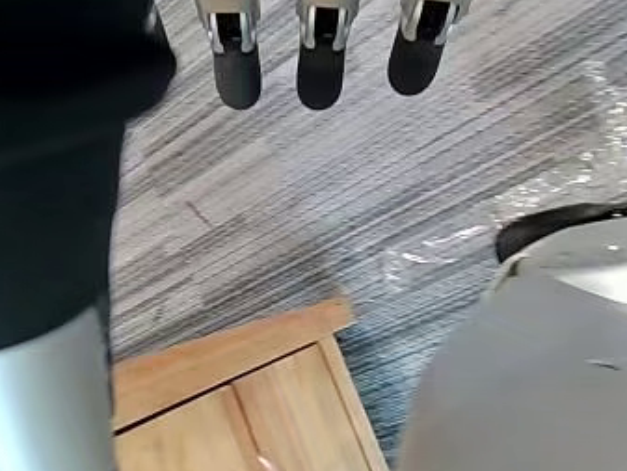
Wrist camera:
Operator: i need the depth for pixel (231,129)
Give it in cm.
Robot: Pixel (231,129) sits about 76.9 cm away.
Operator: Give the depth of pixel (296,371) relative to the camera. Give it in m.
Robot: Looks like 0.544 m.
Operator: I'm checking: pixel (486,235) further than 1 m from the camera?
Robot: No.
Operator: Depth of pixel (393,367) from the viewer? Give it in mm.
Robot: Roughly 691 mm from the viewpoint.
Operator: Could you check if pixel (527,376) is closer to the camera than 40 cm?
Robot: Yes.
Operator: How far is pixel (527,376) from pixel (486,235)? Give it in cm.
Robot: 47.8 cm
